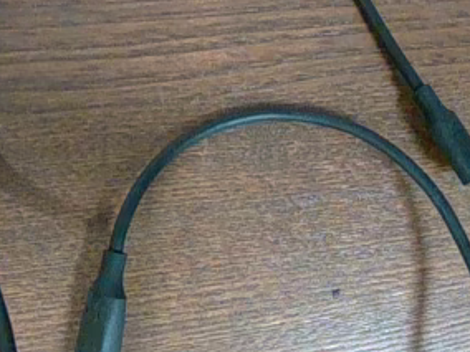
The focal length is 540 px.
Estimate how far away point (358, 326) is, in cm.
18.0
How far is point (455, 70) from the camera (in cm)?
18.7
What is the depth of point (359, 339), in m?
0.180
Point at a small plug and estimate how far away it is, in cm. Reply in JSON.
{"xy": [98, 351], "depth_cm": 15.7}
